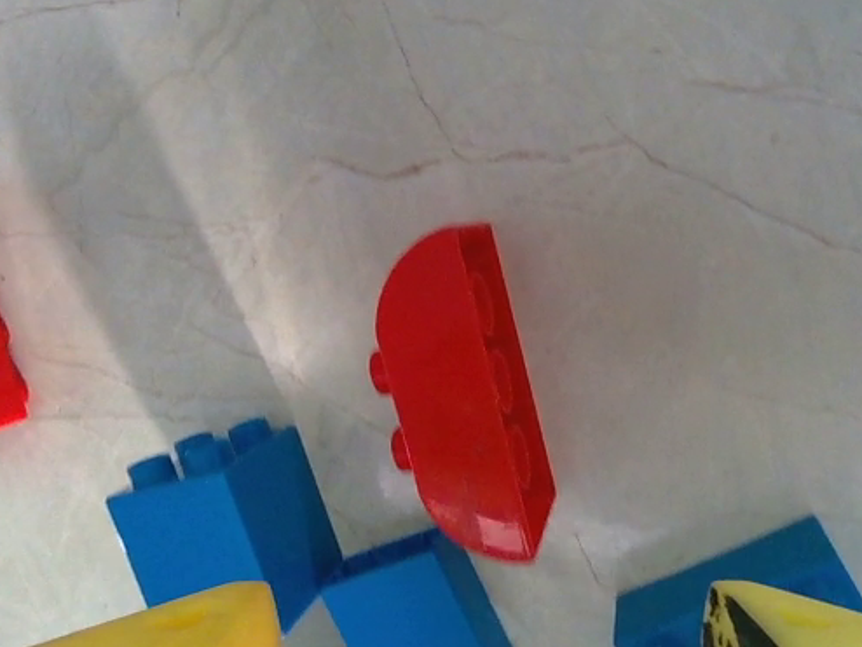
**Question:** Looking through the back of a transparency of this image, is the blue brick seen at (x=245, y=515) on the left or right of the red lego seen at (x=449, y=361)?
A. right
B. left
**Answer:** A. right

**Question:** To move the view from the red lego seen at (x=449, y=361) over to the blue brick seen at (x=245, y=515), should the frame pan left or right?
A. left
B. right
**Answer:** A. left

